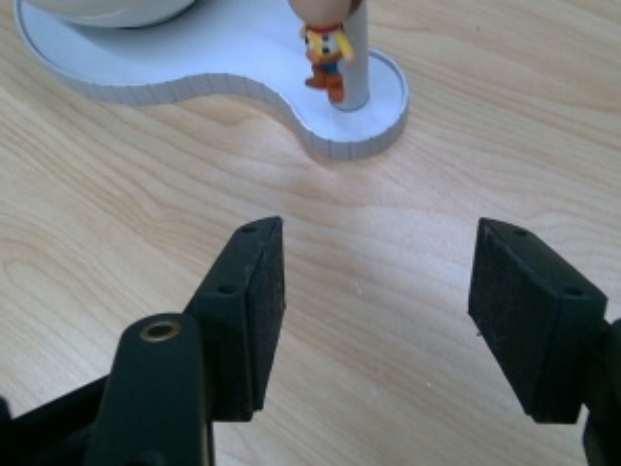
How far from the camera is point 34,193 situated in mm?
240

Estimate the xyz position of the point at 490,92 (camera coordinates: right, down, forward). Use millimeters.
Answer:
(94, -73, 231)

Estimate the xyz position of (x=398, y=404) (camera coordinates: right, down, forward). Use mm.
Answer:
(36, 69, 180)

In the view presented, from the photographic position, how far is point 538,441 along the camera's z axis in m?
0.168

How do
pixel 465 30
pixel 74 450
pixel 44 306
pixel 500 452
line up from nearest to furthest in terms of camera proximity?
1. pixel 74 450
2. pixel 500 452
3. pixel 44 306
4. pixel 465 30

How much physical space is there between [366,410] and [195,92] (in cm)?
18.2

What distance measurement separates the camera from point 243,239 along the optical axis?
9.5cm

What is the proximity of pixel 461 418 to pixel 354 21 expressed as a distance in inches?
6.39

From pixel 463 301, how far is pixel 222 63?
16.8cm

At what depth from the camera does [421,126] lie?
228mm

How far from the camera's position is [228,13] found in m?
0.252

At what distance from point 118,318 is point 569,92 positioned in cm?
24.7

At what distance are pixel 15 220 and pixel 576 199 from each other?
27.1 centimetres

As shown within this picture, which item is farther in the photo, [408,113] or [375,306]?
[408,113]

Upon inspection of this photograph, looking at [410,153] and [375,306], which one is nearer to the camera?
[375,306]

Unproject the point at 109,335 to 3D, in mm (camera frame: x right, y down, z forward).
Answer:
(-88, 45, 206)

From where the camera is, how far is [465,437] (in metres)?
0.172

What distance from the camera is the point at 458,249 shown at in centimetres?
20.1

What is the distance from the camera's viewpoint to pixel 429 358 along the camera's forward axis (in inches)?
7.30

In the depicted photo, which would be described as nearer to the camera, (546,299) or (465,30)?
(546,299)

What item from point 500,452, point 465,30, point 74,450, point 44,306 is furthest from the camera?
point 465,30

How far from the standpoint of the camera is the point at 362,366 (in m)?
0.187

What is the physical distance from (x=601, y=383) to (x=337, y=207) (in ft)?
0.516
